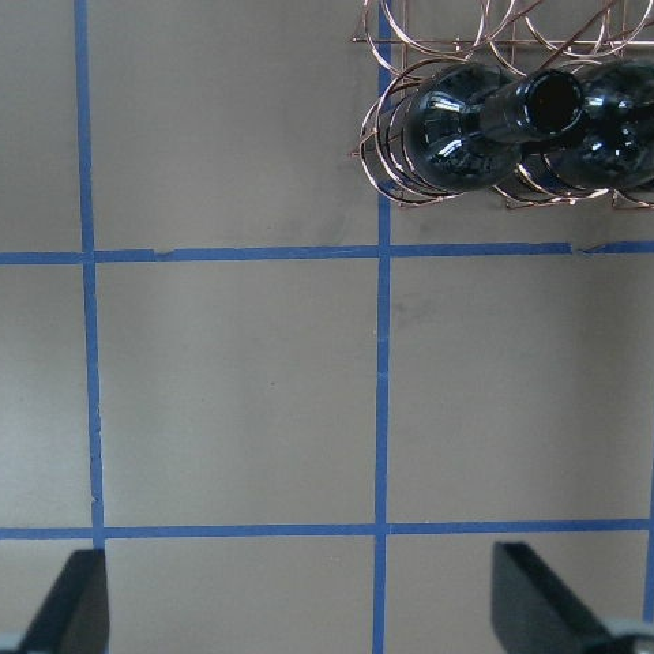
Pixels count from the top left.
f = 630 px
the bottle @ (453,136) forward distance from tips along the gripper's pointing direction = 19 cm
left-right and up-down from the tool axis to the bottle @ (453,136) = right 10 cm and up 14 cm
